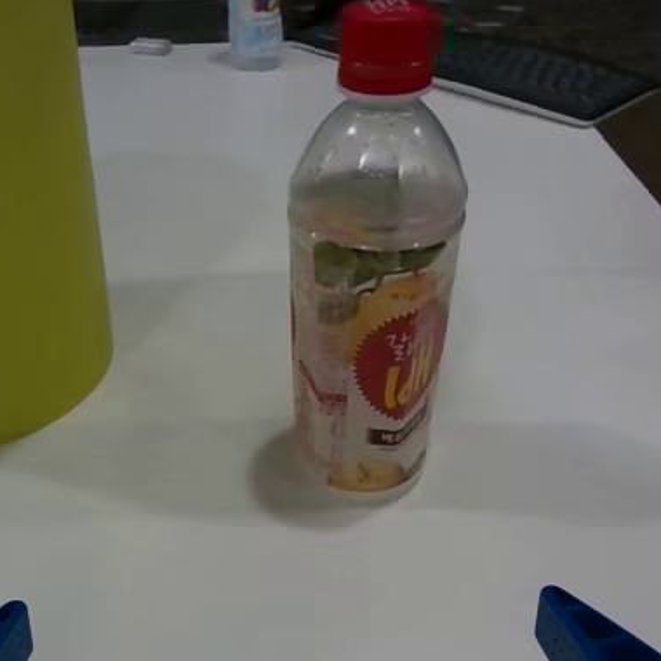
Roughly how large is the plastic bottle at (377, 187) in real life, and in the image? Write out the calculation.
Actual size ~ 20.5 cm
Edges: (377, 0), (377, 498)
Size in pixels = 498 - 0 = 498 px
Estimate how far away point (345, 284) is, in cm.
25.3
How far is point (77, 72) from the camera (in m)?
0.313
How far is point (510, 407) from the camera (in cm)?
38.2
